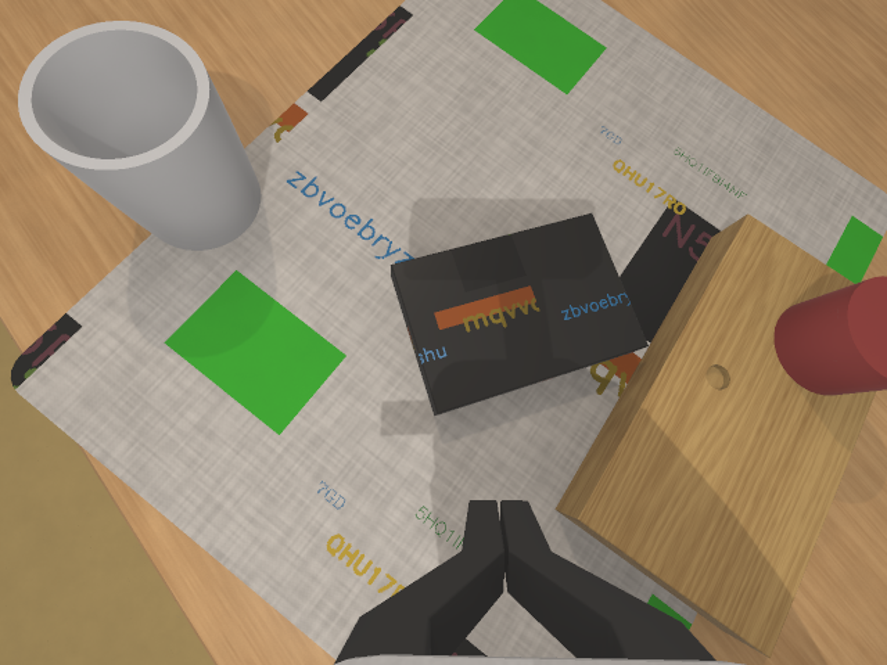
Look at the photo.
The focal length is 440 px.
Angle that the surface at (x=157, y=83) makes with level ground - 89 degrees
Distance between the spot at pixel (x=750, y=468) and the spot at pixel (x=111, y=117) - 367 millimetres
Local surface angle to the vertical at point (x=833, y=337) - 0 degrees
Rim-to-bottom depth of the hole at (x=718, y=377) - 5 millimetres
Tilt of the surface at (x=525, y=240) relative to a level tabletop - 0 degrees
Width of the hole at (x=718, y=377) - 14 millimetres
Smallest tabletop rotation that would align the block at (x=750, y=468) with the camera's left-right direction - 55 degrees
